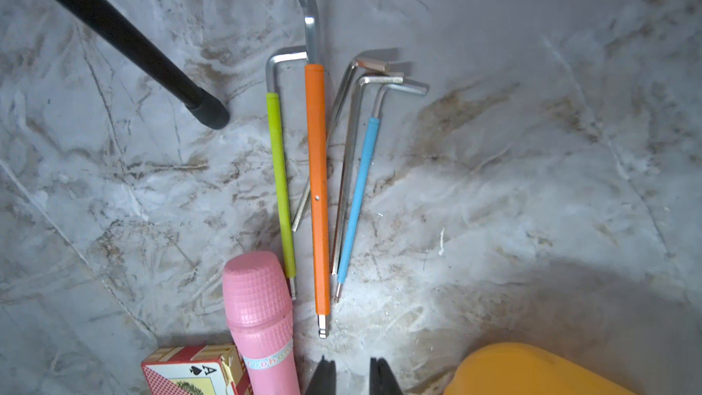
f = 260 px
### Am I, at my fingertips, closer than 110 millimetres to the storage box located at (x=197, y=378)? Yes or no?
No

### How far are you from the pink microphone? Measure from the fingertips. Use millimetres. Answer in a sentence.
The fingertips are 97 millimetres from the pink microphone.

### how far sideways is the orange-sleeved key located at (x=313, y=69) from the tool tip
Use millimetres. Tell me briefly.
From here, 25 millimetres to the left.

### How far does the hand need to go straight ahead to be even with the orange-sleeved key? Use millimetres. Answer in a sentence.
It's 111 millimetres.

